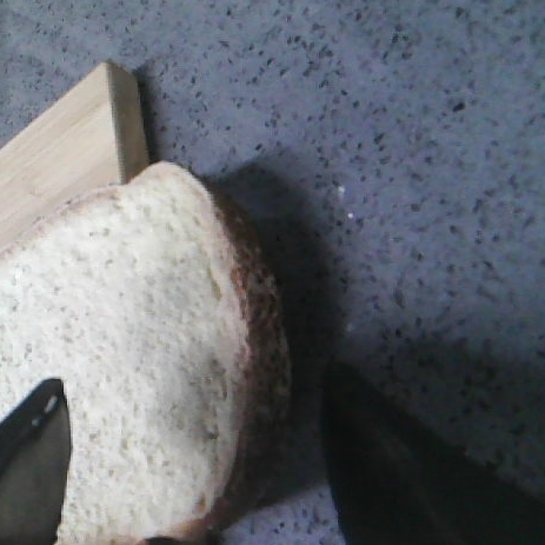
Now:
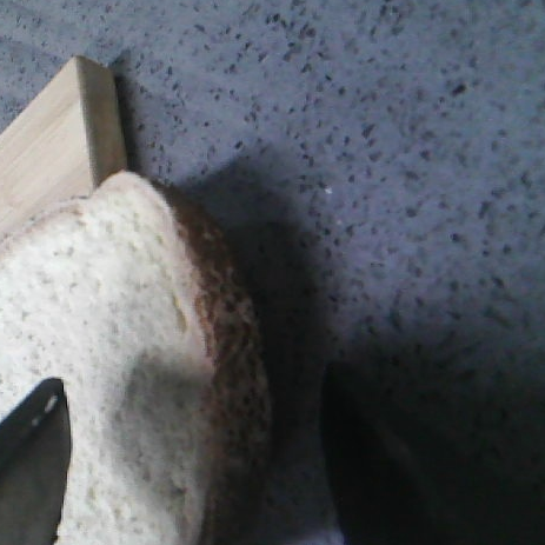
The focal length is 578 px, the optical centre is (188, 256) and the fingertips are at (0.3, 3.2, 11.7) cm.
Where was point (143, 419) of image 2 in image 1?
[177, 376]
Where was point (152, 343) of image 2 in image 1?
[188, 310]
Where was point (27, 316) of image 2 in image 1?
[60, 290]
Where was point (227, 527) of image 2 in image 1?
[255, 465]
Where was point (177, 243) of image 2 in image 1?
[214, 223]
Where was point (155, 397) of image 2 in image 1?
[190, 356]
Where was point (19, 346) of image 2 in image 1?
[50, 317]
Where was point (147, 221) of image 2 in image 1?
[185, 205]
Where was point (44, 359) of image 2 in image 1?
[76, 328]
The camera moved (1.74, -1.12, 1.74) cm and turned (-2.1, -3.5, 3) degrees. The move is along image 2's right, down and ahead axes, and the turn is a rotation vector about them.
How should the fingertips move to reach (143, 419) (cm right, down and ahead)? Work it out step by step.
In image 1: (177, 376)
Lens distortion: small
Without the rotation = (177, 376) rotated by (2.1, 3.5, -3) degrees = (218, 354)
Disparity in x = 218 - 143 = 75 px
Pixels from centre = 218 - 188 = 30 px
Depth = (focal length × move right - pixels from centre × move ahead) / disparity = (578 × 1.74 - 30 × 1.74) / 75 = (1005.72 - 52.2) / 75 = 953.52 / 75 = 12.7 cm
Right of the camera = (x - centre x) × depth / focal length = (143 - 188) × 12.7 / 578 = -1.0 cm
Down from the camera = (y - centre y) × depth / focal length = (419 - 256) × 12.7 / 578 = 3.6 cm
From the fingertips = (right, down, depth) - fingertips = (-1.0, 3.6, 12.7) - (0.3, 3.2, 11.7) = (-1.3, 0.4, 1.0) cm
If I closed now, would that point be between the fingertips? maybe
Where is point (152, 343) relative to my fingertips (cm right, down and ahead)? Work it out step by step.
In image 1: (188, 310)
Lens distortion: small
Without the rotation = (188, 310) rotated by (2.1, 3.5, -3) degrees = (226, 288)
Disparity in x = 226 - 152 = 74 px
Pixels from centre = 226 - 188 = 38 px
Depth = (focal length × move right - pixels from centre × move ahead) / disparity = (578 × 1.74 - 38 × 1.74) / 74 = (1005.72 - 66.12) / 74 = 939.6 / 74 = 12.7 cm
Right of the camera = (x - centre x) × depth / focal length = (152 - 188) × 12.7 / 578 = -0.8 cm
Down from the camera = (y - centre y) × depth / focal length = (343 - 256) × 12.7 / 578 = 1.9 cm
From the fingertips = (right, down, depth) - fingertips = (-0.8, 1.9, 12.7) - (0.3, 3.2, 11.7) = (-1.1, -1.3, 1.0) cm
If I closed now, would that point be between the fingertips? no
